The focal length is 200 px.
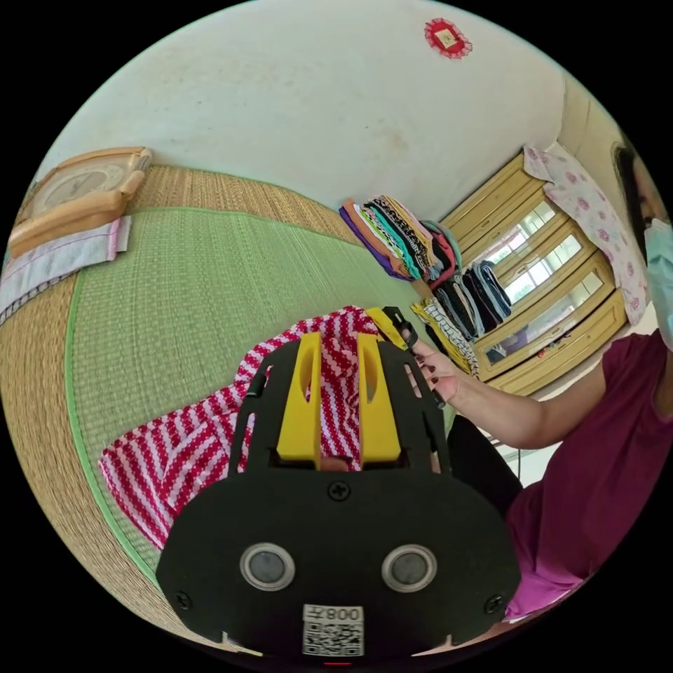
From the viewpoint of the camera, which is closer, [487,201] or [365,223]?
[365,223]

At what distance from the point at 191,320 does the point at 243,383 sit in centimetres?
12.8

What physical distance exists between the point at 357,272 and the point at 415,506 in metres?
0.723

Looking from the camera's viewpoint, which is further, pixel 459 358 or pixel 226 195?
pixel 459 358

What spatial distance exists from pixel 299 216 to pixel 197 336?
24.23 inches

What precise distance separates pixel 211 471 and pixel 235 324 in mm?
218

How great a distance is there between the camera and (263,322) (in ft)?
1.091

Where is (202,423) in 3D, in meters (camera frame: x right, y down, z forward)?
(-0.157, 0.094, 0.186)

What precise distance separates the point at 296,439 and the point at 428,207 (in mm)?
1920

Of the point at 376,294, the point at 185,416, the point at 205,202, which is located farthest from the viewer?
the point at 376,294

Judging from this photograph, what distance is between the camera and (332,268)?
58.9cm

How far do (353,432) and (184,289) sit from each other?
35.2cm

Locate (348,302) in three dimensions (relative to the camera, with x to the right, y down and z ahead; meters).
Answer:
(0.031, -0.113, 0.545)

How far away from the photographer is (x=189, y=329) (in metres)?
0.238

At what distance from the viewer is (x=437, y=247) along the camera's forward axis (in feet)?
4.333

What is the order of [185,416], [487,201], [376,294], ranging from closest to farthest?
[185,416] < [376,294] < [487,201]

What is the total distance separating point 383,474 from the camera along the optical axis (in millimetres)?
51

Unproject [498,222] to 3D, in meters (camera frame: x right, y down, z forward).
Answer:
(1.490, -1.117, 1.264)

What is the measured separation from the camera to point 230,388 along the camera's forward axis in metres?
0.230

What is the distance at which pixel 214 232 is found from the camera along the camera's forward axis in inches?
13.86

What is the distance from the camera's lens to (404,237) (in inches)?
33.09

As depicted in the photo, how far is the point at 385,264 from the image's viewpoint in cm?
90.3

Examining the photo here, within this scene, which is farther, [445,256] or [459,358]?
[445,256]
